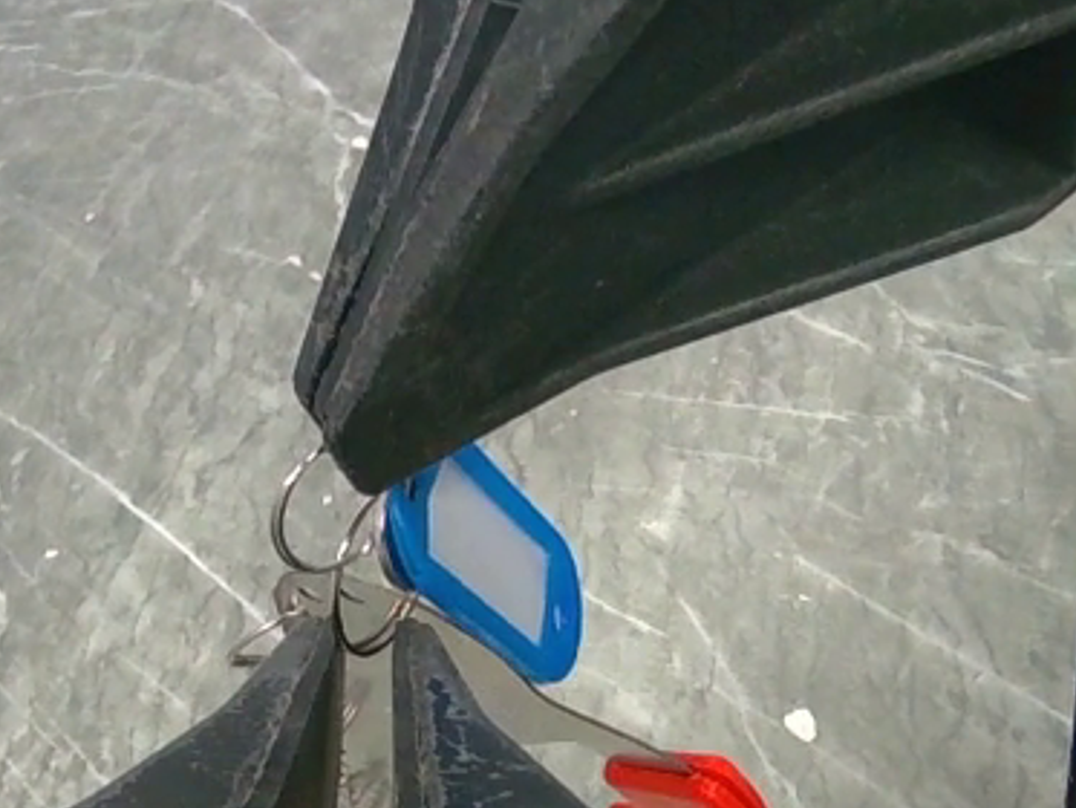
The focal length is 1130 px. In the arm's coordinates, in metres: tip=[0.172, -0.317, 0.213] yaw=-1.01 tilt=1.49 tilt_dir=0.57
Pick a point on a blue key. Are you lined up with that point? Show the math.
Blue key: pixel (488, 572)
Where the gripper would land if it went straight down: (422, 657)
Offset right in the image ≈ 0.011 m
Offset up in the image ≈ 0.006 m
Image right, in the arm's axes = (cos(yaw), sin(yaw)) = (cos(-1.01), sin(-1.01)) = (0.532, -0.847)
Image up, in the arm's axes = (-sin(yaw), cos(yaw)) = (0.847, 0.532)
Move = offset right · image right + offset up · image up = 0.011 · (0.532, -0.847) + 0.006 · (0.847, 0.532) = (0.011, -0.006) m
Goal = tip + move = (0.172, -0.317) + (0.011, -0.006) = (0.183, -0.323) m
Length of the move = √(0.011² + (-0.006)²) = 0.013 m
Lined up (within 0.02 m)? 0.013 < 0.02, so yes
